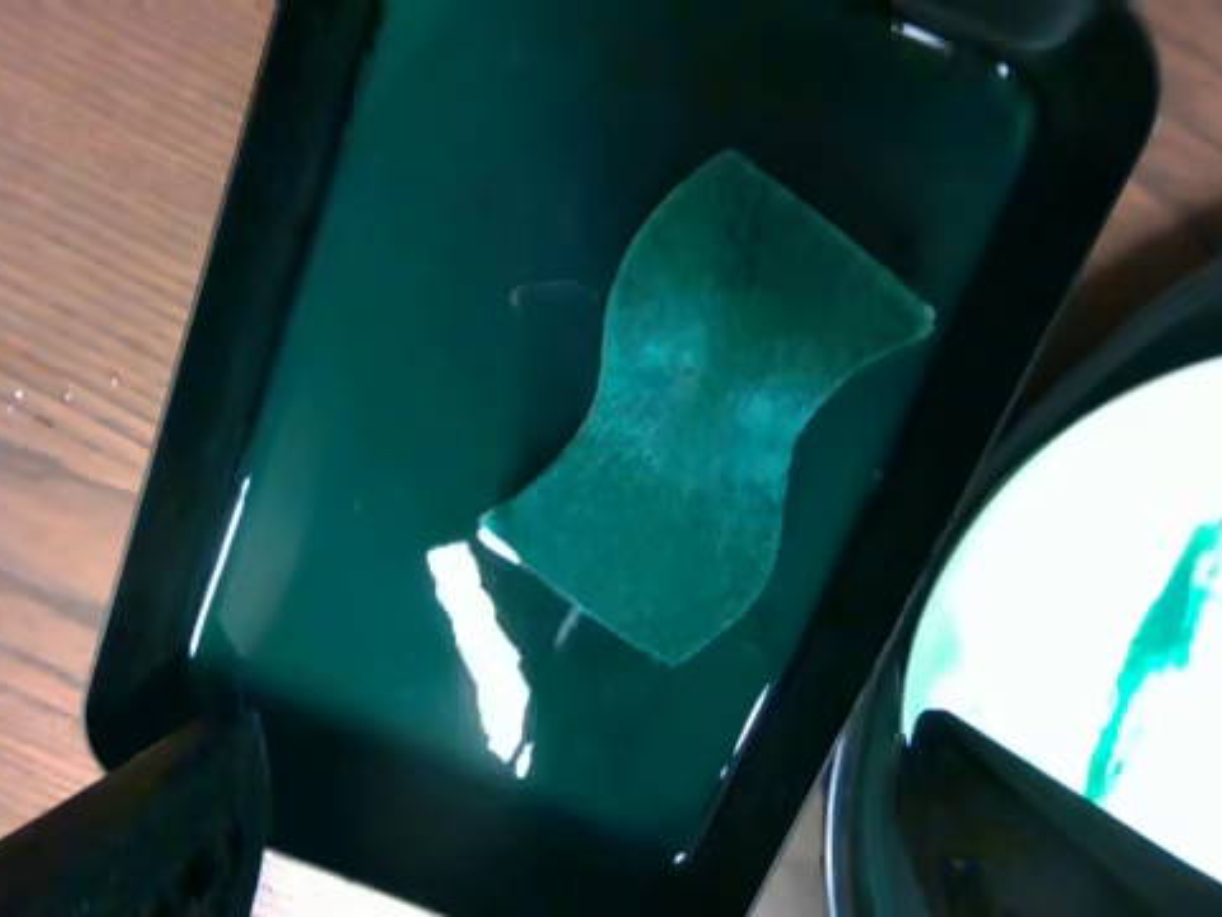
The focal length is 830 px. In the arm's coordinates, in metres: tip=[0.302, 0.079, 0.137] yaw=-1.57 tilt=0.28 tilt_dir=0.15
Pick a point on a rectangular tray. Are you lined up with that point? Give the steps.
Rectangular tray: at (953, 143)
Where the gripper would land: (602, 490)
Offset right in the picture ≈ 0.091 m
Offset up in the picture ≈ 0.094 m
Picture right, in the arm's axes = (cos(yaw), sin(yaw)) = (cos(-1.57), sin(-1.57)) = (0.001, -1.000)
Picture up, in the arm's axes = (-sin(yaw), cos(yaw)) = (1.000, 0.001)
Move = offset right × picture right + offset up × picture up = 0.091 × (0.001, -1.000) + 0.094 × (1.000, 0.001) = (0.094, -0.091) m
Goal = tip + move = (0.302, 0.079) + (0.094, -0.091) = (0.396, -0.012) m
Distance to move = √(0.094² + (-0.091)²) = 0.131 m
Lined up (within 0.02 m)? 0.131 ≥ 0.02, so no
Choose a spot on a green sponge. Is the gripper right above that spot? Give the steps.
Green sponge: at (757, 309)
Where the gripper would land: (602, 490)
Offset right in the picture ≈ 0.041 m
Offset up in the picture ≈ 0.050 m
Picture right, in the arm's axes = (cos(yaw), sin(yaw)) = (cos(-1.57), sin(-1.57)) = (0.001, -1.000)
Picture up, in the arm's axes = (-sin(yaw), cos(yaw)) = (1.000, 0.001)
Move = offset right × picture right + offset up × picture up = 0.041 × (0.001, -1.000) + 0.050 × (1.000, 0.001) = (0.050, -0.041) m
Goal = tip + move = (0.302, 0.079) + (0.050, -0.041) = (0.352, 0.038) m
Distance to move = √(0.050² + (-0.041)²) = 0.065 m
Lined up (within 0.02 m)? 0.065 ≥ 0.02, so no
